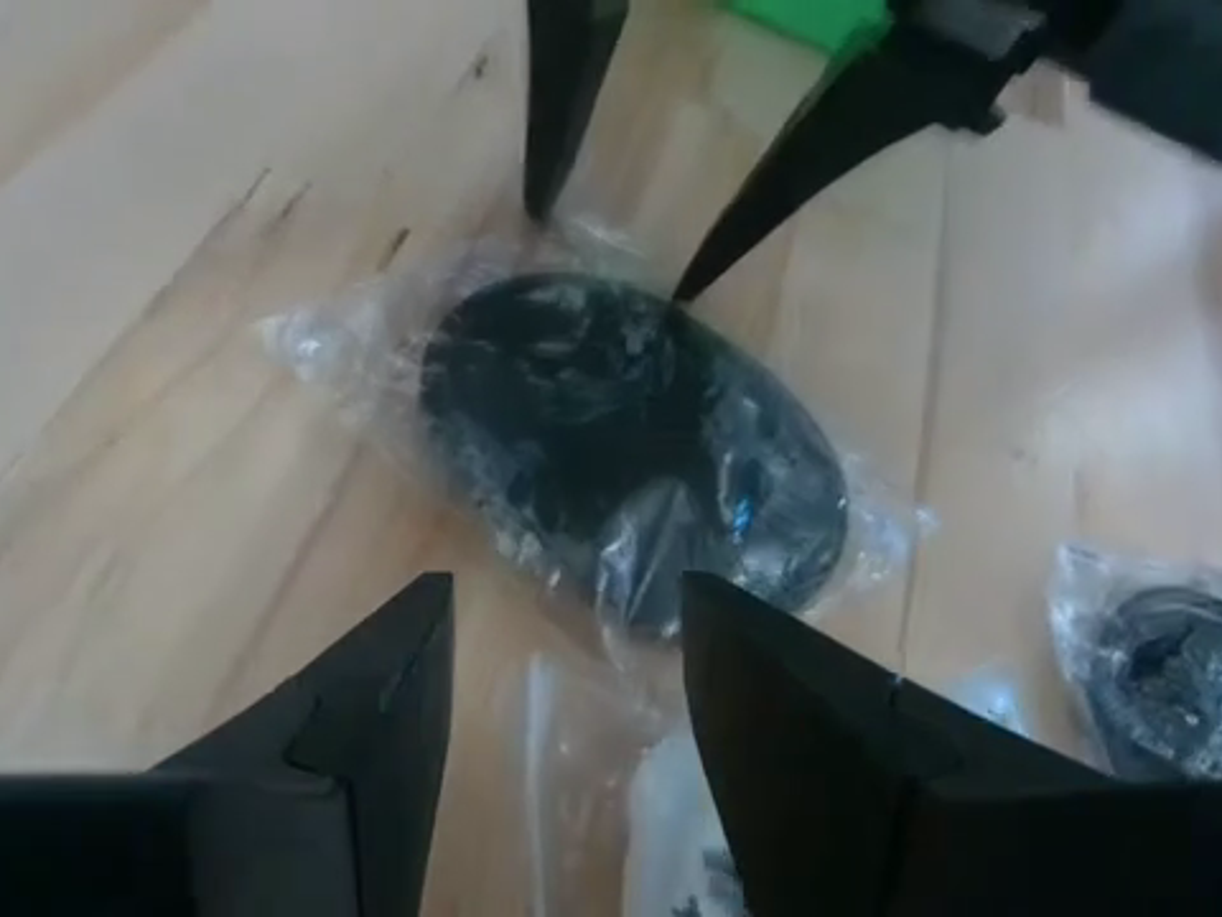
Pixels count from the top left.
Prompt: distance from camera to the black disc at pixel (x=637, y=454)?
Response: approximately 17.6 cm

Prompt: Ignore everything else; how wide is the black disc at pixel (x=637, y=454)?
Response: approximately 9.9 cm

